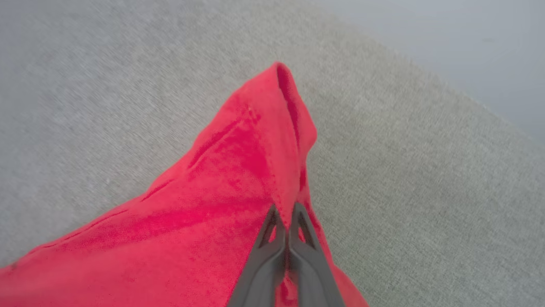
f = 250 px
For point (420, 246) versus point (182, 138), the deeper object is point (182, 138).
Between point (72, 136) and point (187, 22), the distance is 0.134 metres.
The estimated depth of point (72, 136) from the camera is 0.204 metres.
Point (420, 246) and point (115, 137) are 0.241 metres apart.
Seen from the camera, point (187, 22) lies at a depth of 0.228 metres.
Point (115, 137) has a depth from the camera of 0.203 metres.
